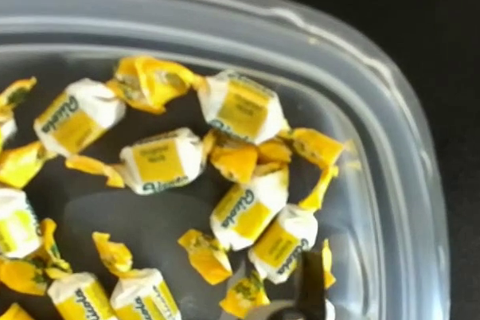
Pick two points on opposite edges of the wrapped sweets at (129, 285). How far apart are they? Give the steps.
Real span ≈ 1.6 cm
Opposite edges: (111, 295), (158, 272)
Apparent span = sqrt((158 - 111)^2 + (295 - 272)^2) = 52 px
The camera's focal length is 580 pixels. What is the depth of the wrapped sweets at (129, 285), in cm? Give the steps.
Depth = focal length * real span / apparent span = 580 * 1.6 / 52 = 17.8 cm
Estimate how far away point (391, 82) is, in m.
0.13
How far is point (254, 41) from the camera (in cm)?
12.0
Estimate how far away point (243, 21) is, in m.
0.12
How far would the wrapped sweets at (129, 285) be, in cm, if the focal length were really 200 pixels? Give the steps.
Depth = focal length * real span / apparent span = 200 * 1.6 / 52 = 6.2 cm
